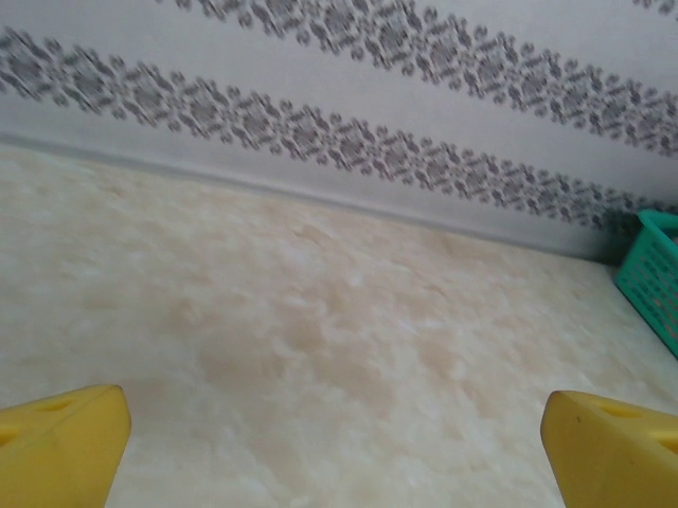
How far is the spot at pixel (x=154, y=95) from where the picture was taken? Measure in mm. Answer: 455
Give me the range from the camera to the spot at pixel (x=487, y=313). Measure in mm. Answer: 474
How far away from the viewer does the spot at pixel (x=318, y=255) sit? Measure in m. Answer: 0.459
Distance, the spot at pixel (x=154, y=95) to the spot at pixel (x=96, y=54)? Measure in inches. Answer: 2.5
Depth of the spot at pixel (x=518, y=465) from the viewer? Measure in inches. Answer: 13.6
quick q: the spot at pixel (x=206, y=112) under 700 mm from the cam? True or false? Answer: True.
